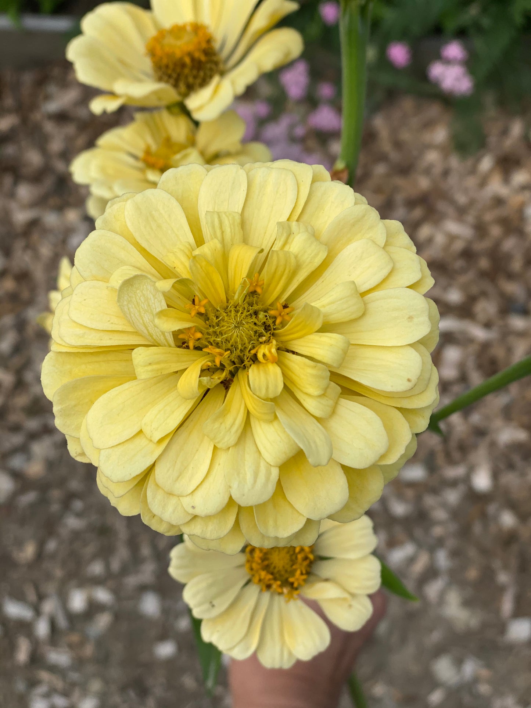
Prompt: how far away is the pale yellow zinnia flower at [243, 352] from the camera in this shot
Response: 0.23 metres.

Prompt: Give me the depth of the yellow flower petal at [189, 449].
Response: 0.22 metres.

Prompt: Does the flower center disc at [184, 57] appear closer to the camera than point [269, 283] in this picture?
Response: No.

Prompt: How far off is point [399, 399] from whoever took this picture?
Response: 0.21 metres.

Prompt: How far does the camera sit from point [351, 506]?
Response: 0.21 metres.

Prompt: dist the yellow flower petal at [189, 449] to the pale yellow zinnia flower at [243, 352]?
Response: 0.03 metres.

